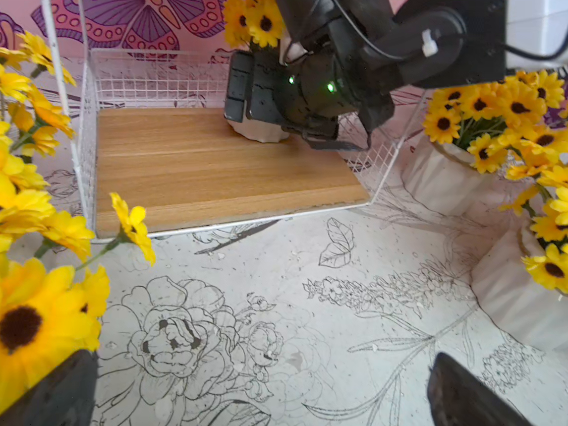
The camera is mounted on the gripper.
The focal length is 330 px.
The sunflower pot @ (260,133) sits 327 millimetres from the gripper's fingertips.
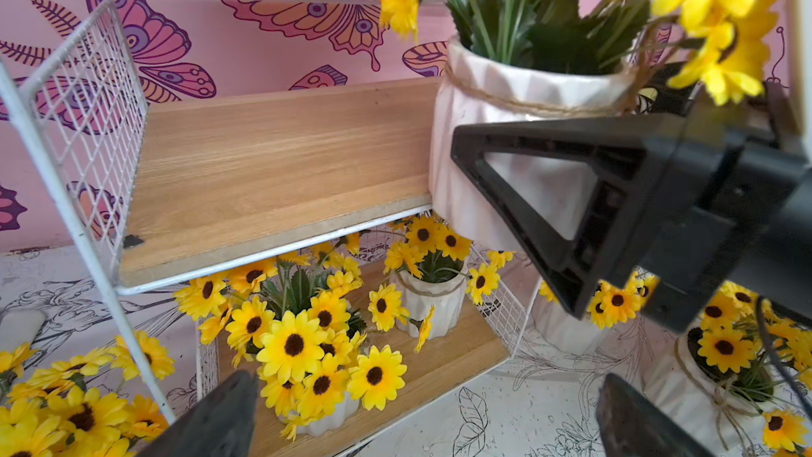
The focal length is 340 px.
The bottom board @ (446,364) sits 306 millimetres from the gripper's fingertips.
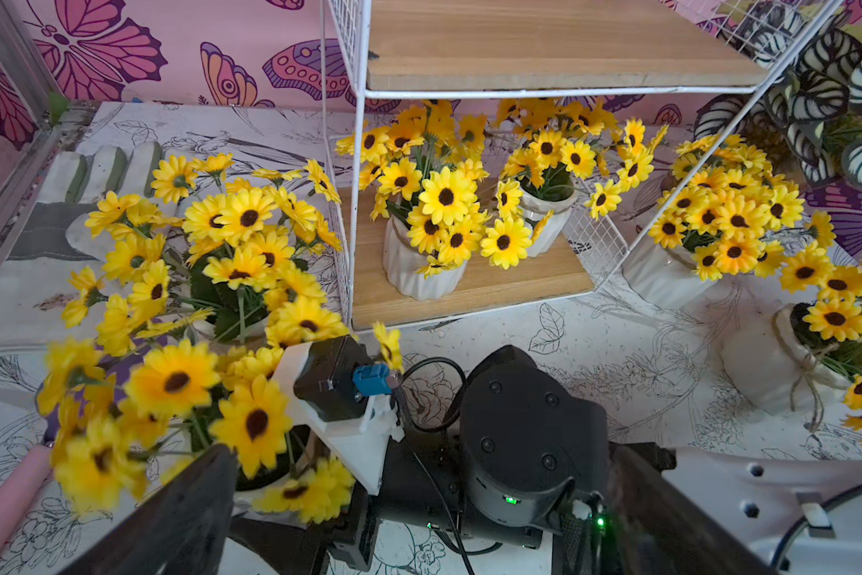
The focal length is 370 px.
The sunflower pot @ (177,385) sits 148 millimetres from the gripper's fingertips.
